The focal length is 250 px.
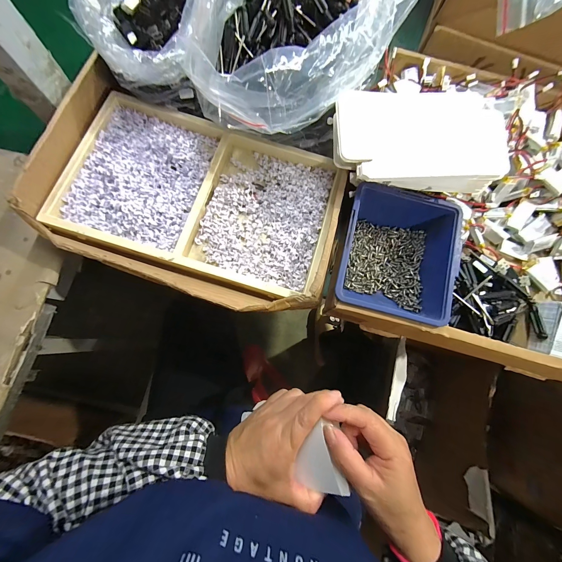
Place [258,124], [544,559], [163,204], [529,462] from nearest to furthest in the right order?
1. [258,124]
2. [163,204]
3. [544,559]
4. [529,462]

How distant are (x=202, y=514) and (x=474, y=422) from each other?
2.627ft

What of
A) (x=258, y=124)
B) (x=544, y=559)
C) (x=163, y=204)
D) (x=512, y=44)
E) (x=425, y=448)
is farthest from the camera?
(x=425, y=448)

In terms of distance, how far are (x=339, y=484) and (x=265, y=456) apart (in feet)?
0.235

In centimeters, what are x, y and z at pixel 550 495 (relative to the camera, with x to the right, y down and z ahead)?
(56.3, 44.9, 53.2)

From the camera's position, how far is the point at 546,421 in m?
0.579

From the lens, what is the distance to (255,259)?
1.025ft

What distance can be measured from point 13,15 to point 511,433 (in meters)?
1.106

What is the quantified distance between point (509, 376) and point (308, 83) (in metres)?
0.836

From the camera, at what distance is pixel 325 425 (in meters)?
0.235

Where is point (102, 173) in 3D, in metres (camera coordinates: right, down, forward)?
(-0.218, -0.132, 0.310)

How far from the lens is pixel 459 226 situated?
27.9 centimetres

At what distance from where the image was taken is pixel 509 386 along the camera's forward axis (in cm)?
66.5

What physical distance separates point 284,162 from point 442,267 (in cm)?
23.8

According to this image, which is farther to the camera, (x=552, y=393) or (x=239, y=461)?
(x=552, y=393)

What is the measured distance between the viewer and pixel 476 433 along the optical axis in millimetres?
677

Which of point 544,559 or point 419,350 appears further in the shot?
point 419,350

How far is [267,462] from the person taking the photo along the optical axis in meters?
0.234

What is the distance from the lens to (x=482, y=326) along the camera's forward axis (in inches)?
11.78

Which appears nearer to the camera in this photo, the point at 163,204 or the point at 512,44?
the point at 163,204

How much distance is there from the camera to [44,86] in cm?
27.4

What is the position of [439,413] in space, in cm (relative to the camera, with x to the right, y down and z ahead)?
(53.6, 44.9, 86.3)

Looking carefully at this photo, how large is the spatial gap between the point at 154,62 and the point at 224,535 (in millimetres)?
413
